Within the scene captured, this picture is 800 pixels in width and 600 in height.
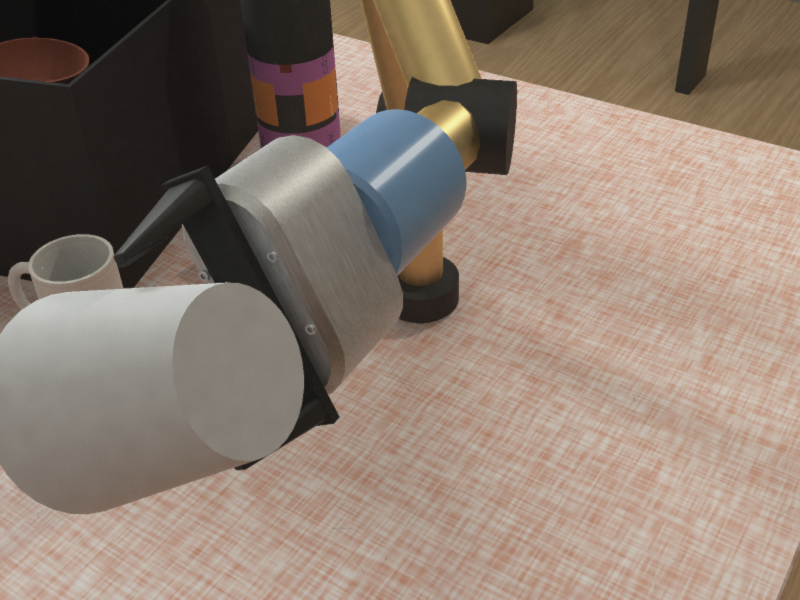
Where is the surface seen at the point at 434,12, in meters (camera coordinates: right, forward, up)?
(0.019, 0.550, 0.162)

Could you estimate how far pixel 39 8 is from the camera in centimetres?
120.7

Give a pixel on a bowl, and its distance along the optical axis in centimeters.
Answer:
(42, 60), 110.6 centimeters

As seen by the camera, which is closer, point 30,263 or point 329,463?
point 329,463

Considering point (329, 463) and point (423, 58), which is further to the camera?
point (329, 463)

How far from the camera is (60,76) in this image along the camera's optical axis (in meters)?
1.104

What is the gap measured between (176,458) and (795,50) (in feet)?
9.094

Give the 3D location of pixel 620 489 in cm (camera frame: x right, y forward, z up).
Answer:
(16.6, 73.4, -14.2)

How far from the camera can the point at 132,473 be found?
33.2 cm

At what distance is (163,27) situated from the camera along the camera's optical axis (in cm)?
92.3

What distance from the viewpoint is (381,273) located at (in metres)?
0.432

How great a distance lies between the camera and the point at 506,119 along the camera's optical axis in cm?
53.4

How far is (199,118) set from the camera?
1.022 metres

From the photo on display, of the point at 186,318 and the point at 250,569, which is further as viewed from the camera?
the point at 250,569

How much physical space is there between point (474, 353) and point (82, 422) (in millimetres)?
558

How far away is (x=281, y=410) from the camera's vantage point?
0.342 meters

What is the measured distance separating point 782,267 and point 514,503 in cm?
39.6

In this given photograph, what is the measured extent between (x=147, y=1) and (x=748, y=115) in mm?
1726
